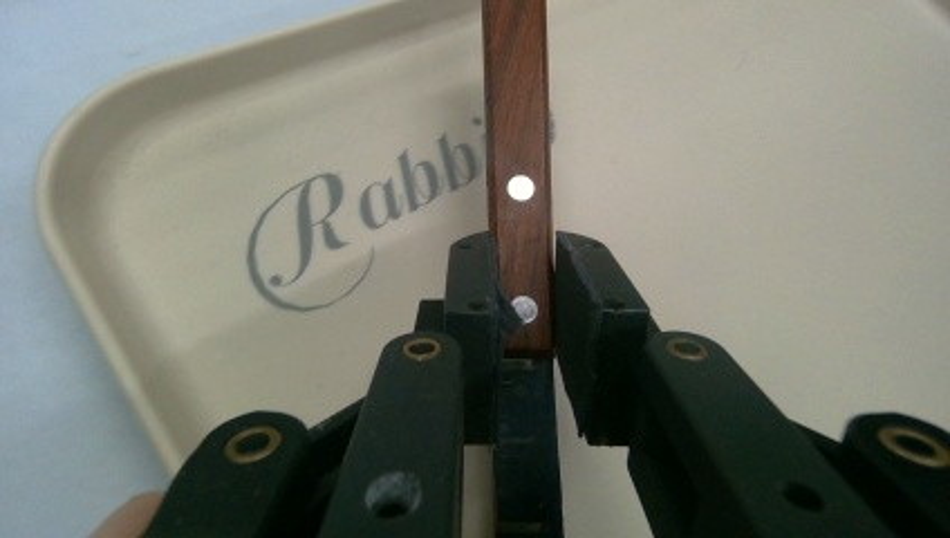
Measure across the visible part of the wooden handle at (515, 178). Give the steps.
Real span ≈ 1.3 cm
Opposite edges: (487, 179), (547, 177)
Span in pixels = √((547 − 487)² + (179 − 177)²) = 60 px
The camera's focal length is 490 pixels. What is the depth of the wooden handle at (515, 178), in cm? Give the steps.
Distance from the camera = focal length × real span / span in pixels = 490 × 1.3 / 60 = 10.6 cm
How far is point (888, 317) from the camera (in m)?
0.161
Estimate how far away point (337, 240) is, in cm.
12.1
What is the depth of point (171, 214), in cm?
11.3
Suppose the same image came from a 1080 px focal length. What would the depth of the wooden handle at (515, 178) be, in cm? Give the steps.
Distance from the camera = focal length × real span / span in pixels = 1080 × 1.3 / 60 = 23.4 cm
